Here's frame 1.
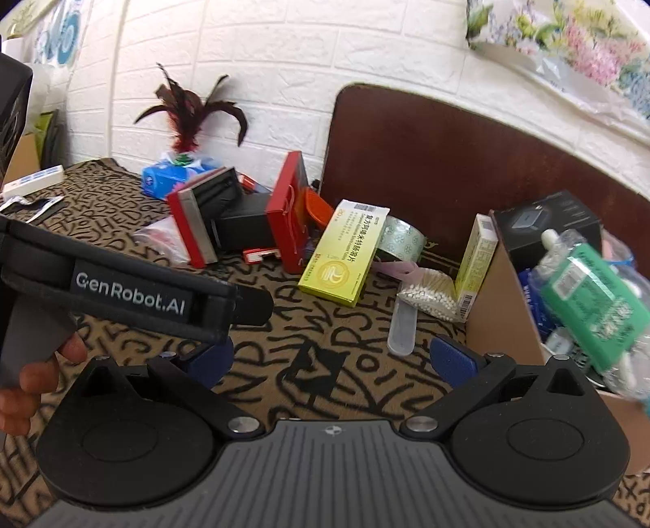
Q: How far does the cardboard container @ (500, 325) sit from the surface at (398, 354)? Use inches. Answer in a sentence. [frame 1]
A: The segment joining the surface at (398, 354) and the cardboard container @ (500, 325) has a length of 4.0 inches.
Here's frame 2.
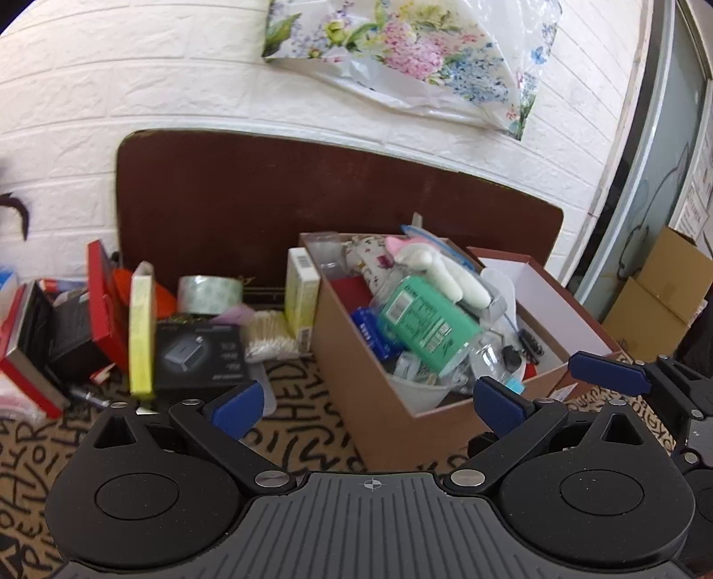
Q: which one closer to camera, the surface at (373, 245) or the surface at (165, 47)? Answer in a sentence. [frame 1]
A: When the surface at (373, 245) and the surface at (165, 47) are compared by distance to the camera, the closer is the surface at (373, 245).
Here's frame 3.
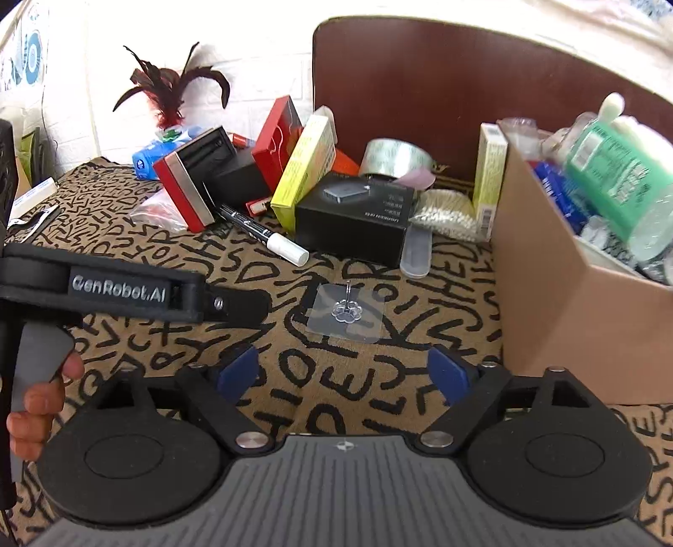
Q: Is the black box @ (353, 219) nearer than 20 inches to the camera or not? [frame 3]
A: yes
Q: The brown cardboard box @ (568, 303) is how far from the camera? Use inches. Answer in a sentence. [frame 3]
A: The range from the camera to the brown cardboard box @ (568, 303) is 5.0 inches.
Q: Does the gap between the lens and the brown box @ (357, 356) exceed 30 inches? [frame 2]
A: no
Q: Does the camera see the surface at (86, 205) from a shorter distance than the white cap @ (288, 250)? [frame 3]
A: no
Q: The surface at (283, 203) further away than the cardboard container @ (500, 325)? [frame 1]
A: yes
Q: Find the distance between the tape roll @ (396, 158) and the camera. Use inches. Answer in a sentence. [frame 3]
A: Along the camera's viewing axis, the tape roll @ (396, 158) is 13.9 inches out.
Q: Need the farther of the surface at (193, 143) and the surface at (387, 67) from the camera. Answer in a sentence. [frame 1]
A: Ranking the surface at (193, 143) and the surface at (387, 67) by depth, the farther comes out as the surface at (193, 143).
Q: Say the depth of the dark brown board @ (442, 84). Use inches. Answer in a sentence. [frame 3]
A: Looking through the camera, the dark brown board @ (442, 84) is about 13.7 inches away.
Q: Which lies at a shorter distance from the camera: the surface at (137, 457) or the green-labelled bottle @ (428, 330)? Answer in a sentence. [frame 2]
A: Of the green-labelled bottle @ (428, 330) and the surface at (137, 457), the one nearer the lens is the surface at (137, 457).
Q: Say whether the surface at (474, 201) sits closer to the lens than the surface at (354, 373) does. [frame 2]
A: no
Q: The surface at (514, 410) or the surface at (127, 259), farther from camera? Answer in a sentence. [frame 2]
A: Of the pair the surface at (514, 410) and the surface at (127, 259), the one farther out is the surface at (127, 259).
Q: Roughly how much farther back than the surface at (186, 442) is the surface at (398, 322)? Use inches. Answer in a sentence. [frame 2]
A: The additional distance from the camera to the surface at (398, 322), beyond the surface at (186, 442), is 8.4 inches.
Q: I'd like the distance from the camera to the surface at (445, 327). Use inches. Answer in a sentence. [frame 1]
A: Relative to the camera, the surface at (445, 327) sits at a depth of 13.2 inches.
